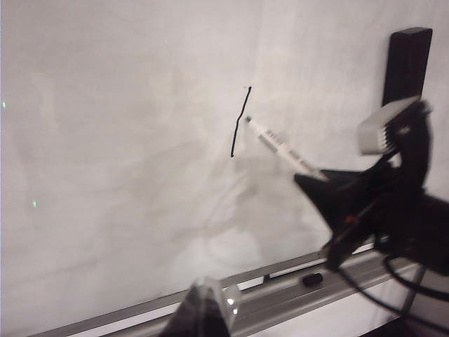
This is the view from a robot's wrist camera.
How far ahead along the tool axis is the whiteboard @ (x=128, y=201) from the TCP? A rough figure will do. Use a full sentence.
In the gripper's forward direction, the gap from the tips to the whiteboard @ (x=128, y=201) measures 0.14 m.

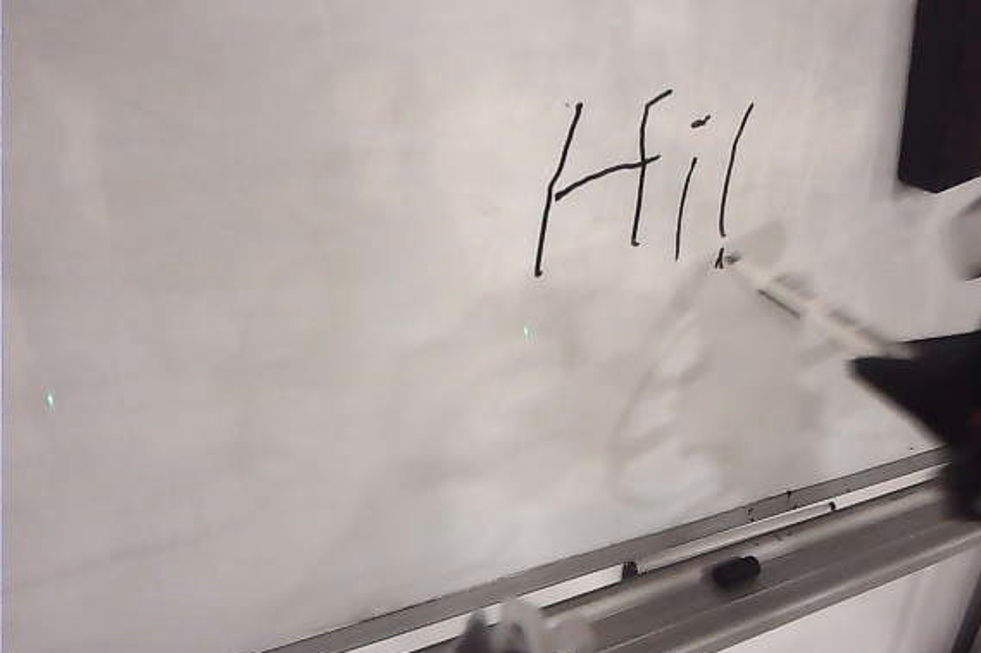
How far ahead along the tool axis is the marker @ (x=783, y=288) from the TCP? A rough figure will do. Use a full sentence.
In the gripper's forward direction, the gap from the tips to the marker @ (x=783, y=288) measures 0.29 m.

